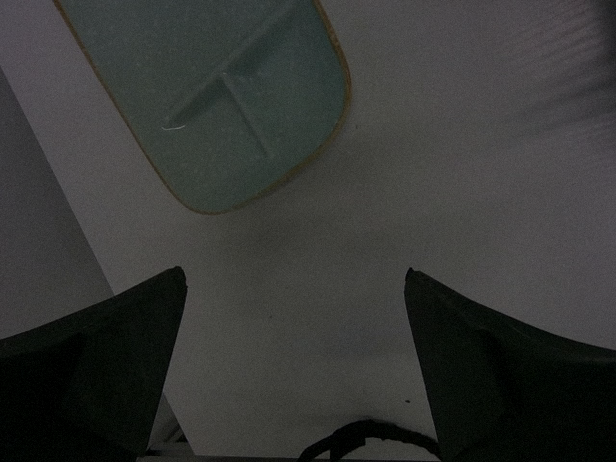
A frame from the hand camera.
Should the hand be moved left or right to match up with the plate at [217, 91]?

Confirmed: left.

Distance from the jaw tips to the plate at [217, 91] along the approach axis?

About 13.2 centimetres along the axis.

